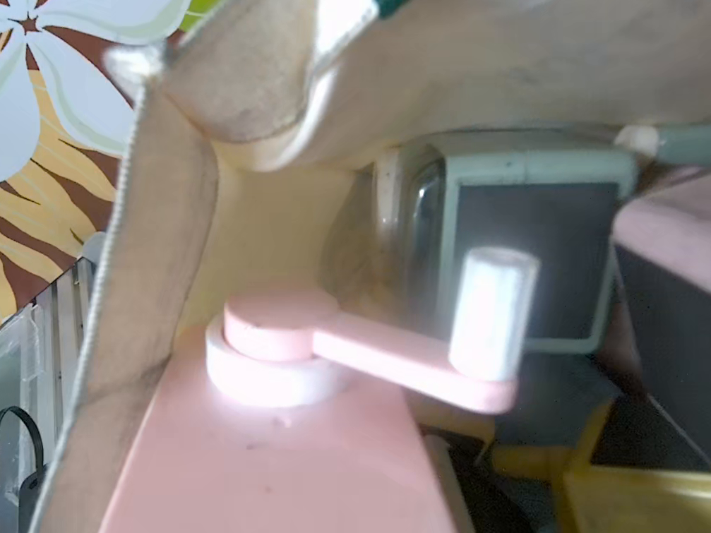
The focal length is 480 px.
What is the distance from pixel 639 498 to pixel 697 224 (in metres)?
0.066

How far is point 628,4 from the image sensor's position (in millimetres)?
101

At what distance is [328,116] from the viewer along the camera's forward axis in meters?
0.102

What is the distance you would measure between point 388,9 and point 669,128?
0.105 m

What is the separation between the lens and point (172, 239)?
92 millimetres

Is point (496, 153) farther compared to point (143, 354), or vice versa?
point (496, 153)

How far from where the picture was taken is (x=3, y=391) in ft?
1.353

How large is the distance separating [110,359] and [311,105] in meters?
0.062

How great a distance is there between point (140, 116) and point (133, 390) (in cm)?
5.4

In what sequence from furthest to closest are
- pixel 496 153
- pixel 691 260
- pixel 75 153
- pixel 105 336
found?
pixel 75 153 → pixel 496 153 → pixel 691 260 → pixel 105 336

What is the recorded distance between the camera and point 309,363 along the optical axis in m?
0.094

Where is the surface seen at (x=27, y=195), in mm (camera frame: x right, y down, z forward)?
(-312, -63, 402)

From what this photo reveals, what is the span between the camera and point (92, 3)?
0.345 meters

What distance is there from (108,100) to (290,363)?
0.398 meters

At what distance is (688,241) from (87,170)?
1.496 ft

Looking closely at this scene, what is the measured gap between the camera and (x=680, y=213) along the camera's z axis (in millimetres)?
113

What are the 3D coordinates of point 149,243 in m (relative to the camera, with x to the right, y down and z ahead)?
(-0.040, -0.004, 0.086)

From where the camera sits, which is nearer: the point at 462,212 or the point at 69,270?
the point at 462,212

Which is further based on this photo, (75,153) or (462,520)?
(75,153)

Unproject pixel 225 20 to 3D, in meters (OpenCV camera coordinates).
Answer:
(-0.023, -0.040, 0.081)

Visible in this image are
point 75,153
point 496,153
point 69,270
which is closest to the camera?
point 496,153

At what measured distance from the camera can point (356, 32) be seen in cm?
8.2

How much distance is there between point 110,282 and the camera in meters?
0.079
